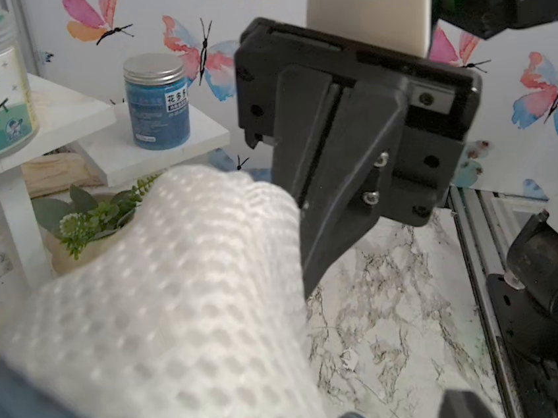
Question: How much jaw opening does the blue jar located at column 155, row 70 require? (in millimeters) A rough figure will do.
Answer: approx. 62 mm

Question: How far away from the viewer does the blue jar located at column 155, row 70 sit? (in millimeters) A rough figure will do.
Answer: approx. 464 mm

